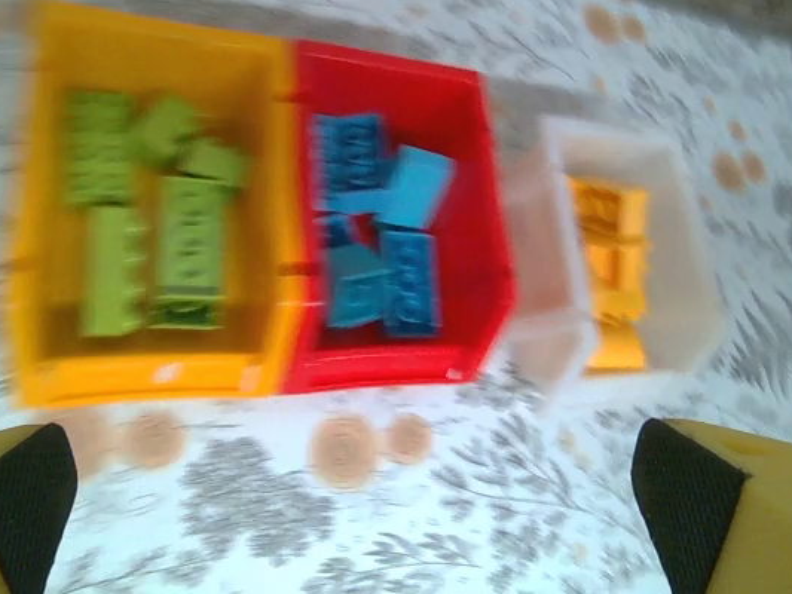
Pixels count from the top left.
| fingertip closer (the blue lego at column 357, row 271 or the white bin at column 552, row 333) | the blue lego |
| estimated depth of the lime green lego at column 116, row 230 | 11.3 in |
| the blue brick at column 419, row 181 horizontal offset from tool tip | right by 1.7 in |
| TCP lateral offset to the lime green lego at column 116, row 230 | left by 4.5 in |
| the blue brick at column 419, row 181 ahead of fingertips along the gripper's axis | 10.0 in |
